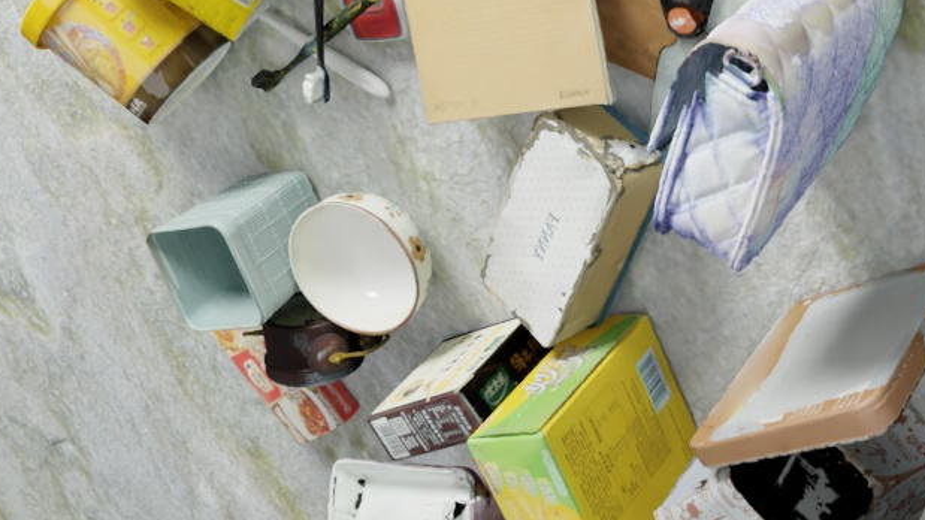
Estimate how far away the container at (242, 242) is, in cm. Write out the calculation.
Endpoints: (162, 273), (317, 195)
Real size: about 13.8 cm
Apparent size = sqrt((317 - 162)^2 + (273 - 195)^2) = 174 px
Focal length: about 1370 px
Distance = focal length * real size / apparent size = 1370 * 13.8 / 174 = 108.7 cm
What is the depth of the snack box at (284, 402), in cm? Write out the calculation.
Endpoints: (232, 330), (318, 438)
Real size: about 12.2 cm
Apparent size = sqrt((318 - 232)^2 + (438 - 330)^2) = 138 px
Distance = focal length * real size / apparent size = 1370 * 12.2 / 138 = 121.1 cm
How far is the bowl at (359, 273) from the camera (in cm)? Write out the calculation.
Endpoints: (289, 262), (431, 262)
Real size: about 11.0 cm
Apparent size = 431 - 289 = 142 px
Distance = focal length * real size / apparent size = 1370 * 11.0 / 142 = 106.1 cm
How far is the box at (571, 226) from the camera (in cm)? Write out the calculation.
Endpoints: (617, 118), (524, 324)
Real size: about 15.6 cm
Apparent size = sqrt((617 - 524)^2 + (324 - 118)^2) = 226 px
Distance = focal length * real size / apparent size = 1370 * 15.6 / 226 = 94.6 cm
